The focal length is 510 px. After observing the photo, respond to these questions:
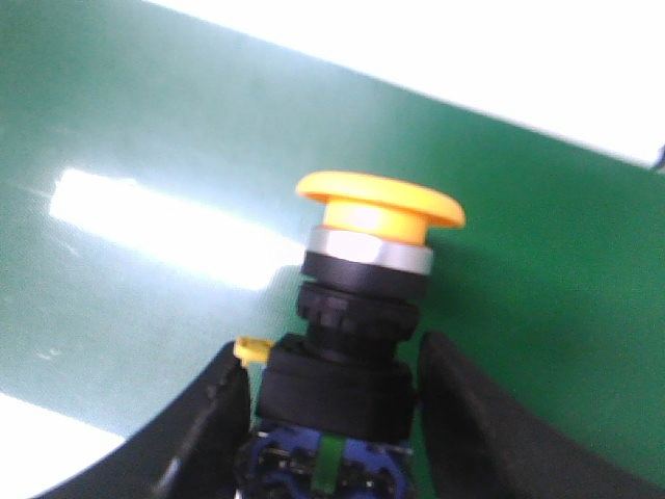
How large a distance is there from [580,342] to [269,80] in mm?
150

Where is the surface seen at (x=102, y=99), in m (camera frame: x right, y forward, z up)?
(-0.085, 0.192, 0.051)

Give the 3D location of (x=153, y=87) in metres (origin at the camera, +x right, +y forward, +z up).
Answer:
(-0.066, 0.193, 0.056)

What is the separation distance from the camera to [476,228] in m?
0.190

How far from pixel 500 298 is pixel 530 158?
53mm

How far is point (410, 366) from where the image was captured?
0.097m

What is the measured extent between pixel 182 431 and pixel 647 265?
179 mm

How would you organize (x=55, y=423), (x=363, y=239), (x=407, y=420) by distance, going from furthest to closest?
(x=55, y=423) > (x=363, y=239) > (x=407, y=420)

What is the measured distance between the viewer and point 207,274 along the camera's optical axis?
0.618 ft

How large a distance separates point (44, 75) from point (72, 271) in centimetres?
7.4

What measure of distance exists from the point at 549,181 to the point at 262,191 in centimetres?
10.7

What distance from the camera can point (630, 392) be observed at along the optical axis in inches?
7.36

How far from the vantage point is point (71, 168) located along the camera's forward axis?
190 millimetres

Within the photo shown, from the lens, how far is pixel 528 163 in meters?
0.191

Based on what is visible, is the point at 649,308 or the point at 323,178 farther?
the point at 649,308

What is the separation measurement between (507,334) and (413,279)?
9.8 cm

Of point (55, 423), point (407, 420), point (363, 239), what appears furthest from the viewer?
point (55, 423)

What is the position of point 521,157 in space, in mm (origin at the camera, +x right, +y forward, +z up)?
(71, 191, 30)

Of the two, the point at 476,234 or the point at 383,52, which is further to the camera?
the point at 383,52

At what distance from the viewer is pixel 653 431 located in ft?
0.611

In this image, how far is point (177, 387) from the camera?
0.610 ft

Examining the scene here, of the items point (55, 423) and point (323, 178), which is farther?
point (55, 423)

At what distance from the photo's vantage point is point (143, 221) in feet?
0.622
